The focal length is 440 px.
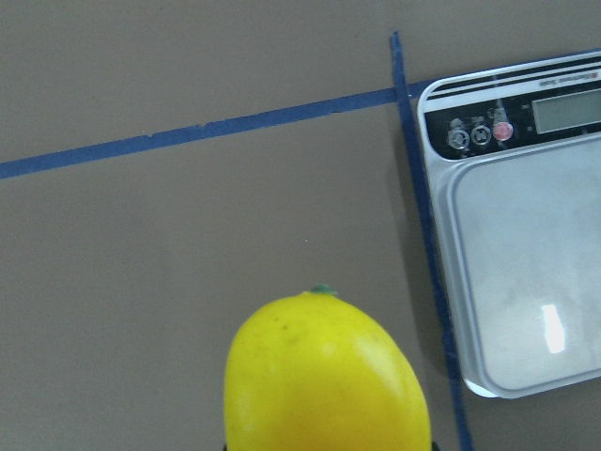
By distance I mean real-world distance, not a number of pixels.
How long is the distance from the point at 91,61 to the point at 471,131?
0.804 feet

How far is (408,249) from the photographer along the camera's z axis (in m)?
0.30

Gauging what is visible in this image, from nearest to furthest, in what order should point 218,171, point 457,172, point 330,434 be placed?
point 330,434 < point 457,172 < point 218,171

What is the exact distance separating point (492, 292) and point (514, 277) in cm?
1.6

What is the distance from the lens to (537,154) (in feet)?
0.87

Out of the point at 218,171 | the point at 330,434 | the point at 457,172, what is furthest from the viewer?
the point at 218,171

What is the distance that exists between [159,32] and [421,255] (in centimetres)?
22.6

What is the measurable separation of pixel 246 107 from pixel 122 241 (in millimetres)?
118

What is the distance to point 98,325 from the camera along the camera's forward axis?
0.924 feet

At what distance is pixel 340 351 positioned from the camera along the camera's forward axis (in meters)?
0.13

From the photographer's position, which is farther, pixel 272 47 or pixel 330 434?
pixel 272 47

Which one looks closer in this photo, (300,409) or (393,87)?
(300,409)

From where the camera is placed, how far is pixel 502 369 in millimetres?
267

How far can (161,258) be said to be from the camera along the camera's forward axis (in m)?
0.28

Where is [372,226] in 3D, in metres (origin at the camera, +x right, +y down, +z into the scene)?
(0.049, 0.000, 0.295)

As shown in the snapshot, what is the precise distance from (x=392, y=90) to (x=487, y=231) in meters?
0.11

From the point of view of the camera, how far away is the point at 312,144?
0.951ft

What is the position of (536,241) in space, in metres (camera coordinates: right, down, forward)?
(0.144, 0.009, 0.266)

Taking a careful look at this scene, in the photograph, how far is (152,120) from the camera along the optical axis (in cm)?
28.1

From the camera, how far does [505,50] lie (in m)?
0.30

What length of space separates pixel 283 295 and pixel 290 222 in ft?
0.16

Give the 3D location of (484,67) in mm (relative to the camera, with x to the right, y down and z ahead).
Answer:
(126, -110, 299)
